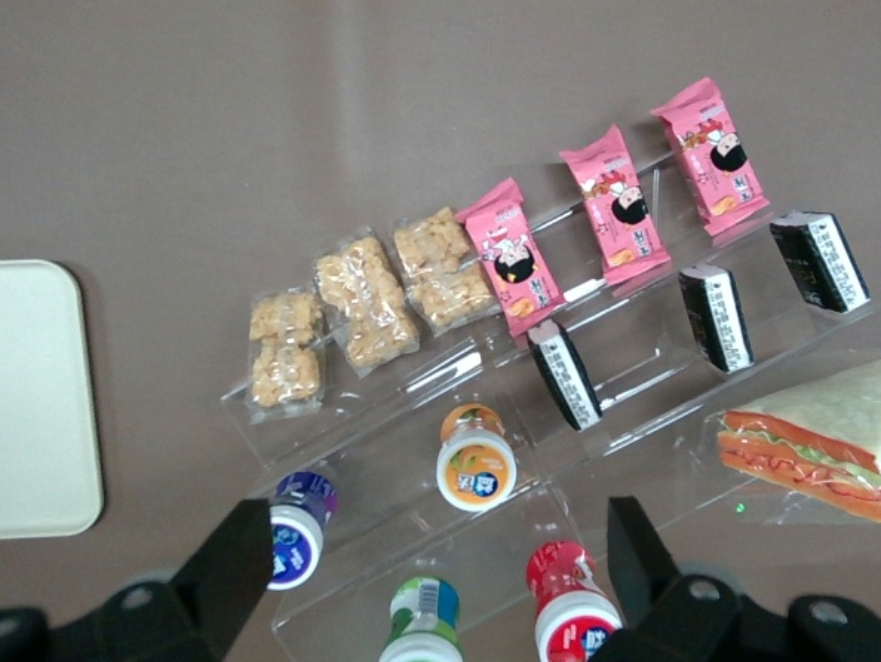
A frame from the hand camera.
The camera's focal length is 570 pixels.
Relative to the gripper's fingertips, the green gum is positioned 32 millimetres to the left, 179 millimetres down and 202 millimetres forward.
